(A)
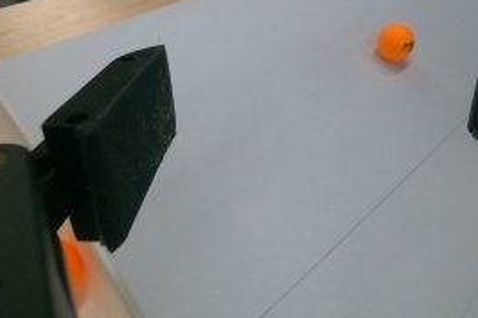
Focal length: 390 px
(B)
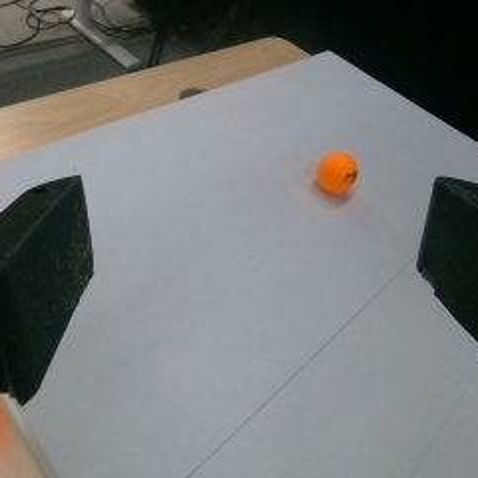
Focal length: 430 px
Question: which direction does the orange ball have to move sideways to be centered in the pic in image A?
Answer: left

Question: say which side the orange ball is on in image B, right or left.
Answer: right

